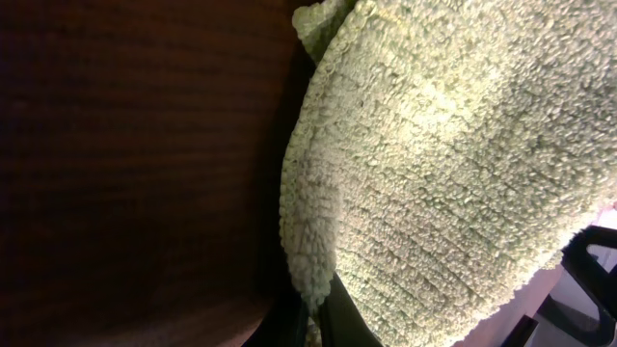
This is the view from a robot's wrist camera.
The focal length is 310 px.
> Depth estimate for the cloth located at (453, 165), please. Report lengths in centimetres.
8.3
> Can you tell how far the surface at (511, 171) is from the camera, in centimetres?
8.1
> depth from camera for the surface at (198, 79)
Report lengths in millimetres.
60
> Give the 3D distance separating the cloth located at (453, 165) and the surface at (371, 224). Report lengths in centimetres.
2.7
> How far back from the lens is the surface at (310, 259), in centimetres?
8.1
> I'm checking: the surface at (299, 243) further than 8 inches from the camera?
no
